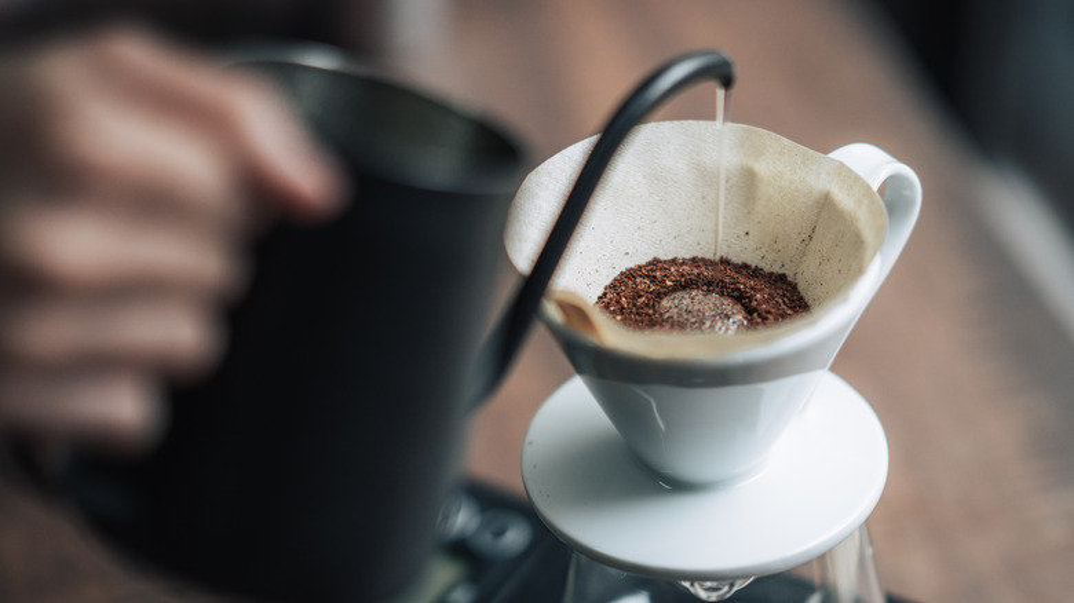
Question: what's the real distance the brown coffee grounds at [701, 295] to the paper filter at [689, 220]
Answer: Looks like 2.8 centimeters.

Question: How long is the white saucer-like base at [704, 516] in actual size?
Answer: around 10.9 centimeters

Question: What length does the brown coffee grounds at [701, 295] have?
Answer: Maybe 6.0 centimeters.

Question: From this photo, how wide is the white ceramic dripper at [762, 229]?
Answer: Maybe 10.5 centimeters.

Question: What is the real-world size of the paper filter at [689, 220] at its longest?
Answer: Looks like 11.4 centimeters.

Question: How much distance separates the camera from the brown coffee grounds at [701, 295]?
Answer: It's about 45.9 centimeters away.

